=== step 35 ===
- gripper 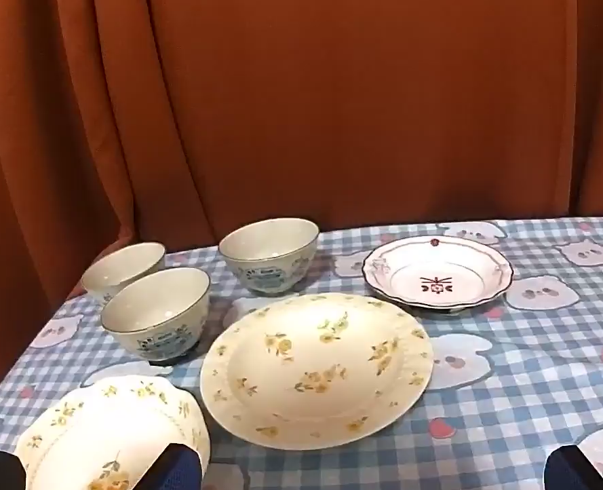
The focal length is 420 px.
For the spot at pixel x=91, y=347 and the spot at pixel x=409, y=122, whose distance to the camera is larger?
The spot at pixel x=409, y=122.
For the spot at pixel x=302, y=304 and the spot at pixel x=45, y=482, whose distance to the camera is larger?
The spot at pixel x=302, y=304.
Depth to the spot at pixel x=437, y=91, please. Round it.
55 centimetres.
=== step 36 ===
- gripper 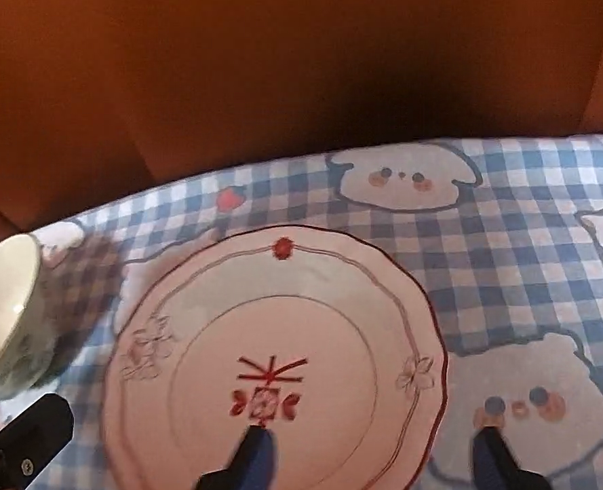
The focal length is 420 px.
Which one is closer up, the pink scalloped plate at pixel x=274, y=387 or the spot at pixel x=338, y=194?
The pink scalloped plate at pixel x=274, y=387.
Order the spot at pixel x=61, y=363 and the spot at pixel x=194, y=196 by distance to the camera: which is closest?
The spot at pixel x=61, y=363.
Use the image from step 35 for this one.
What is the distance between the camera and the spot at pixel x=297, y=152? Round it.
62 centimetres.
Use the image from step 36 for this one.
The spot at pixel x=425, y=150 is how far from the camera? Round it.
30 centimetres.
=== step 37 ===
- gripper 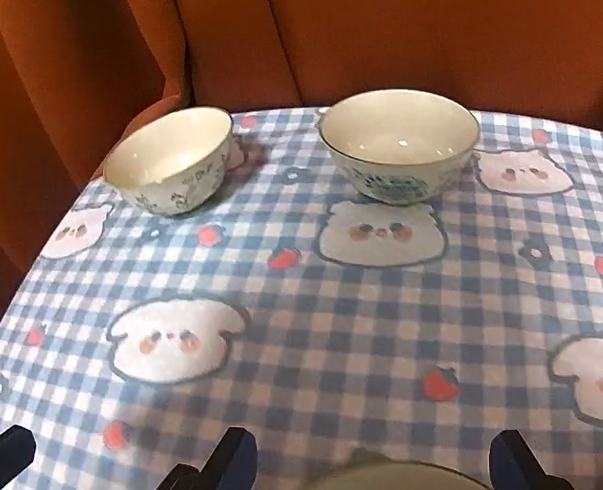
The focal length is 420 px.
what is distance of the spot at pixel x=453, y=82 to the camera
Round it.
43 centimetres.
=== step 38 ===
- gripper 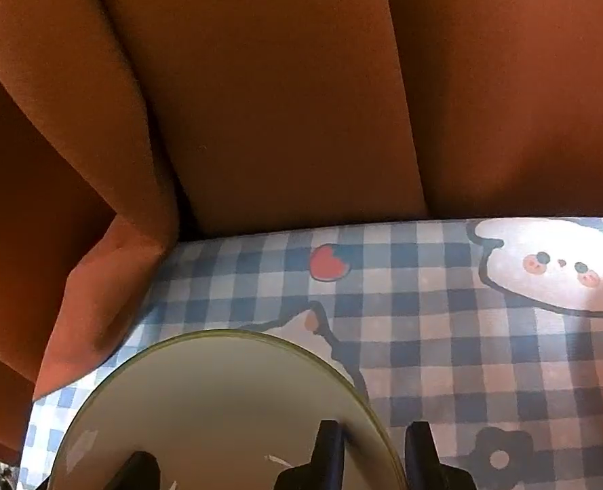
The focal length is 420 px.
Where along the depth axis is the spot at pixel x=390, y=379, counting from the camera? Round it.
18 centimetres.
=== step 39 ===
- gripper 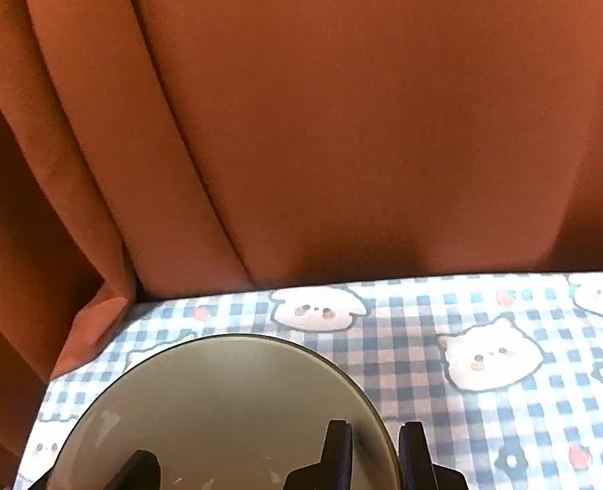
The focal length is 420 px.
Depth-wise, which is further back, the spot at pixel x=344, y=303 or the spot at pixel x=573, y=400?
The spot at pixel x=344, y=303.
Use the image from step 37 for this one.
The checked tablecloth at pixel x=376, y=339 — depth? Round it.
26 centimetres.
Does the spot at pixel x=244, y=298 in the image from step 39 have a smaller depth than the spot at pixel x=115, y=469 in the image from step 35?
No.
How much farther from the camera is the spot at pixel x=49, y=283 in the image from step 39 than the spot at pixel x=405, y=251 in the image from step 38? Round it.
27 centimetres.
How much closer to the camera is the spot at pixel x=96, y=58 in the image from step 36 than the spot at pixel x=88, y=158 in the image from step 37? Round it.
29 centimetres.
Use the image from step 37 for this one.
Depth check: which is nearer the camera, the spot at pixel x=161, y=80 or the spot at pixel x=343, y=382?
The spot at pixel x=343, y=382.
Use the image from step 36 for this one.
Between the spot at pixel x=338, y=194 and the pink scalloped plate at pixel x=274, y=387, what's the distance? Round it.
15 centimetres.
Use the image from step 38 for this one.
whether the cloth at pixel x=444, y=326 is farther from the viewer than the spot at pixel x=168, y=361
Yes.
